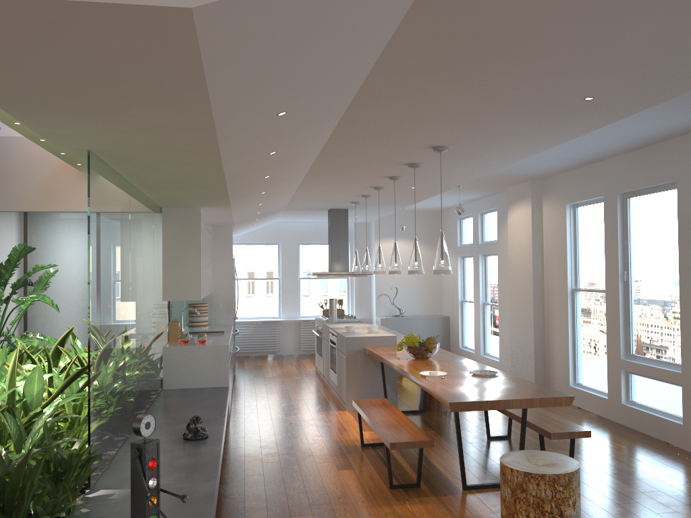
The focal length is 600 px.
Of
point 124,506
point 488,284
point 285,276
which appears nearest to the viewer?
point 124,506

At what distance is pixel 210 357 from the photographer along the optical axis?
6283mm

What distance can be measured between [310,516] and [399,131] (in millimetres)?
2611

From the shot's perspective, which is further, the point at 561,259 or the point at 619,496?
the point at 561,259

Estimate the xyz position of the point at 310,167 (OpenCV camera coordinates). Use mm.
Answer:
(-319, -838, 5486)

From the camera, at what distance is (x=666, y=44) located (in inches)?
101

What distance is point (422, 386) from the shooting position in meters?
4.63

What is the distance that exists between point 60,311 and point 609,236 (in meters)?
5.99

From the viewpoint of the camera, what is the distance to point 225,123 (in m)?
2.87

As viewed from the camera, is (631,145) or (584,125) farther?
(631,145)

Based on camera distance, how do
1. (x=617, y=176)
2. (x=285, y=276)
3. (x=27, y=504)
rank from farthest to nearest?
(x=285, y=276) > (x=617, y=176) > (x=27, y=504)

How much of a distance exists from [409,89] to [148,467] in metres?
2.25

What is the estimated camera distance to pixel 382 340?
6825 mm

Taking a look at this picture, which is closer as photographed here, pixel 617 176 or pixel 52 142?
pixel 52 142

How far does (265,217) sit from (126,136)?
623 cm

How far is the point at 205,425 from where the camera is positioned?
4.68 meters

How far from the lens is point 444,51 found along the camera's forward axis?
2.63 metres

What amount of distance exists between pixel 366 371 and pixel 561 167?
10.4 feet

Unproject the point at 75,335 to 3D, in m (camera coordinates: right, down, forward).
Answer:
(-2.90, 0.82, 6.43)

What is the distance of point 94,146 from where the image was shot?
10.7 ft

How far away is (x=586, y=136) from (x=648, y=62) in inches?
96.3

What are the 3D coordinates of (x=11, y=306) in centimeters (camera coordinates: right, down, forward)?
(-368, 52, 659)

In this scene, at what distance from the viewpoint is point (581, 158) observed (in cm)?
618
